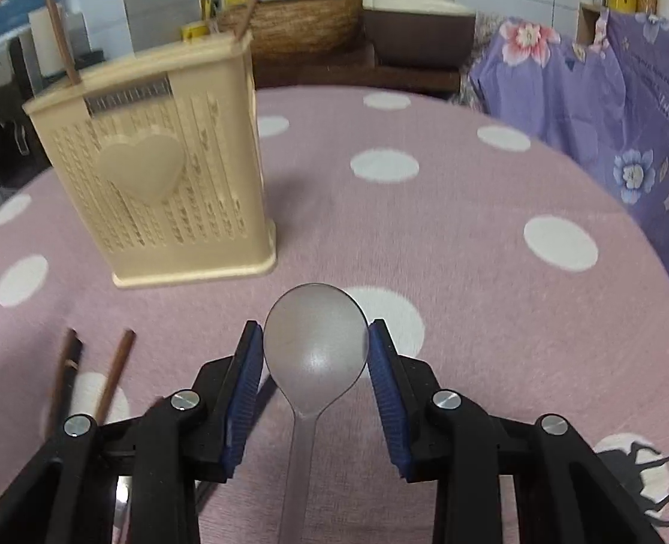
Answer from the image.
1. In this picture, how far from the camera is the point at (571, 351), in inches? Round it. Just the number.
8
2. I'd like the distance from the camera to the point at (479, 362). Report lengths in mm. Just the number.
201
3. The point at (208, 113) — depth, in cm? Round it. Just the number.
17
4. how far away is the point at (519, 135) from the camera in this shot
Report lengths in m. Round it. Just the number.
0.41
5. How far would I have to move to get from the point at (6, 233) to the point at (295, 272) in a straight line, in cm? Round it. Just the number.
38
